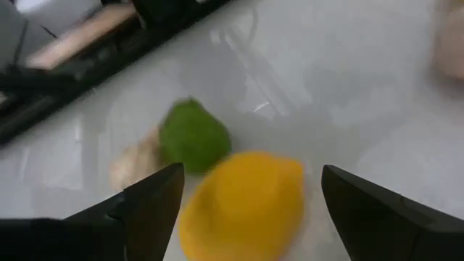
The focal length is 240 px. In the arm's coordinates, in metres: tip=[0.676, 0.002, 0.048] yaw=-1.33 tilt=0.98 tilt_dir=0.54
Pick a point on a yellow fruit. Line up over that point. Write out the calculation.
Yellow fruit: at (243, 206)
Spot straight below the gripper: (255, 171)
Offset right in the picture ≈ -0.006 m
Offset up in the picture ≈ -0.016 m
Picture right, in the arm's axes = (cos(yaw), sin(yaw)) = (cos(-1.33), sin(-1.33)) = (0.238, -0.971)
Picture up, in the arm's axes = (-sin(yaw), cos(yaw)) = (0.971, 0.238)
Move = offset right × picture right + offset up × picture up = -0.006 × (0.238, -0.971) + (-0.016) × (0.971, 0.238) = (-0.017, 0.002) m
Target = tip + move = (0.676, 0.002) + (-0.017, 0.002) = (0.659, 0.004) m
Distance to move = √((-0.017)² + 0.002²) = 0.017 m
Lined up before moving (within 0.02 m)? 0.017 < 0.02, so yes
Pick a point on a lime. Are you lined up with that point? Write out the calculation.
Lime: at (193, 135)
Spot straight below the gripper: (255, 171)
Offset right in the picture ≈ -0.036 m
Offset up in the picture ≈ 0.027 m
Picture right, in the arm's axes = (cos(yaw), sin(yaw)) = (cos(-1.33), sin(-1.33)) = (0.238, -0.971)
Picture up, in the arm's axes = (-sin(yaw), cos(yaw)) = (0.971, 0.238)
Move = offset right × picture right + offset up × picture up = -0.036 × (0.238, -0.971) + 0.027 × (0.971, 0.238) = (0.018, 0.041) m
Target = tip + move = (0.676, 0.002) + (0.018, 0.041) = (0.694, 0.043) m
Distance to move = √(0.018² + 0.041²) = 0.045 m
Lined up (within 0.02 m)? 0.045 ≥ 0.02, so no
